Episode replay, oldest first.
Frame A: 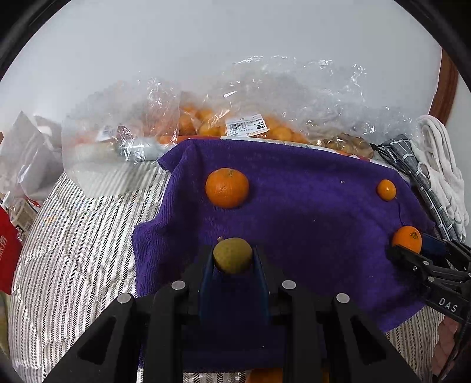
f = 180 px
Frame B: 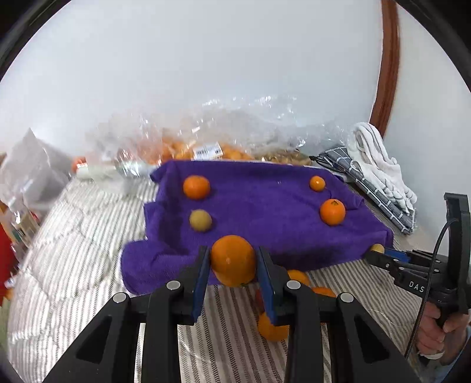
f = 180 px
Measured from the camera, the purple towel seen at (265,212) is 26.6 centimeters away.
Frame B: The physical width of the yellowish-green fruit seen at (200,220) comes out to 2.7 centimeters.
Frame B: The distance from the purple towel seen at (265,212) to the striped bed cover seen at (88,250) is 25.2 centimeters.
